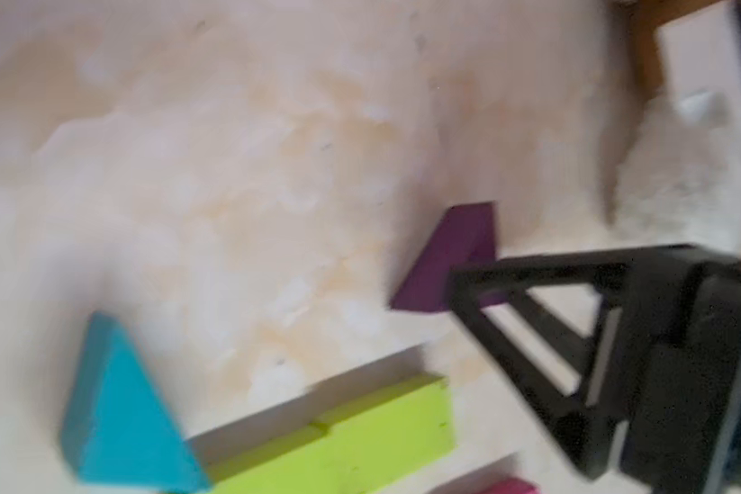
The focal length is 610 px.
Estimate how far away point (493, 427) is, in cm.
28.9
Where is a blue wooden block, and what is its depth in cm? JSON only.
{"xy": [121, 437], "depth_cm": 16.7}
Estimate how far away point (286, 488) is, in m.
0.209
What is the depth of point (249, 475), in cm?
20.2
